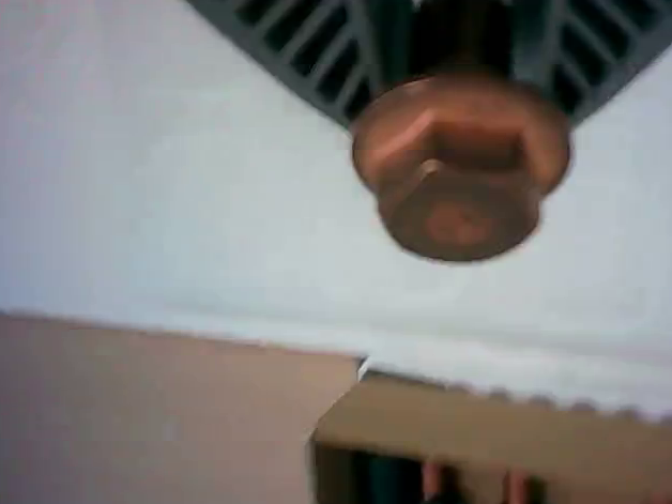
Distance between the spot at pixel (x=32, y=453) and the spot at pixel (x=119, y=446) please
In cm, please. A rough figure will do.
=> 4
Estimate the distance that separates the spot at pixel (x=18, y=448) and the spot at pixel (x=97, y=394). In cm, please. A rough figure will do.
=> 4
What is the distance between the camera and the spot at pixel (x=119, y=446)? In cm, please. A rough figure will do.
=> 26
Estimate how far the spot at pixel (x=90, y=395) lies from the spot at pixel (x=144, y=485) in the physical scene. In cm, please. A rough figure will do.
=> 6
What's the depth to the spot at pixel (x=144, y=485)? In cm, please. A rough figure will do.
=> 26
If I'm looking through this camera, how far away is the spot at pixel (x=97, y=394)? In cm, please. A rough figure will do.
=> 27
